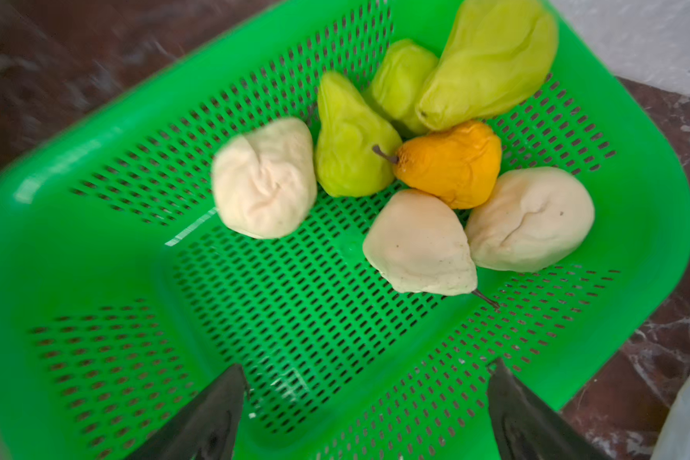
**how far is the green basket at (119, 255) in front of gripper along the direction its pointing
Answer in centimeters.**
The green basket at (119, 255) is 10.1 centimeters ahead.

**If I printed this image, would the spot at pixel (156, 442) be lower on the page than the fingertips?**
Yes.

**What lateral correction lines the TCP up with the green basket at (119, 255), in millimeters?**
182 millimeters left, more or less.

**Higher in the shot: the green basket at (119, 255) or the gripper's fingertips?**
In the shot, the green basket at (119, 255) appears higher than the gripper's fingertips.

